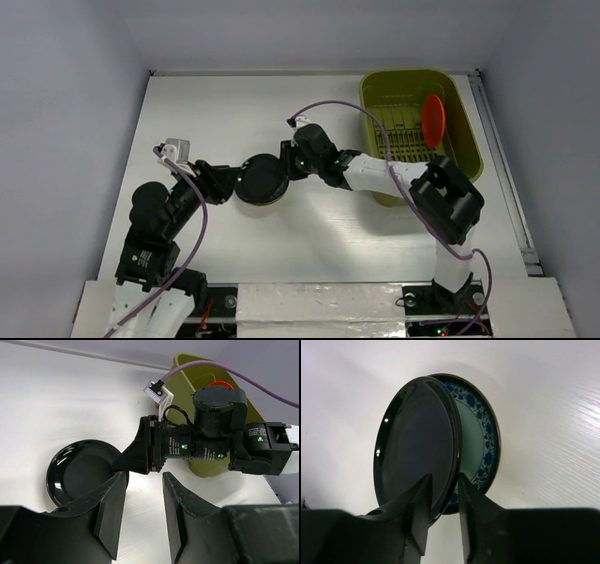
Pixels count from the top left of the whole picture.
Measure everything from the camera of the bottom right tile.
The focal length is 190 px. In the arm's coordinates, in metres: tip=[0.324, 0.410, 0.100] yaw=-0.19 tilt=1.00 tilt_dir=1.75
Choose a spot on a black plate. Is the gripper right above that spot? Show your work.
Black plate: at (418, 447)
Where the gripper would land: (444, 477)
Gap right in the picture: about -0.038 m
Gap up in the picture: about 0.026 m
Picture right, in the arm's axes = (cos(yaw), sin(yaw)) = (cos(-0.19), sin(-0.19)) = (0.982, -0.189)
Picture up, in the arm's axes = (-sin(yaw), cos(yaw)) = (0.189, 0.982)
Move = gap right * picture right + gap up * picture up = -0.038 * (0.982, -0.189) + 0.026 * (0.189, 0.982) = (-0.032, 0.033) m
Target = tip + move = (0.324, 0.410) + (-0.032, 0.033) = (0.292, 0.443) m
Length of the move = sqrt((-0.032)^2 + 0.033^2) = 0.046 m
Lined up (within 0.02 m)? 0.046 >= 0.02, so no
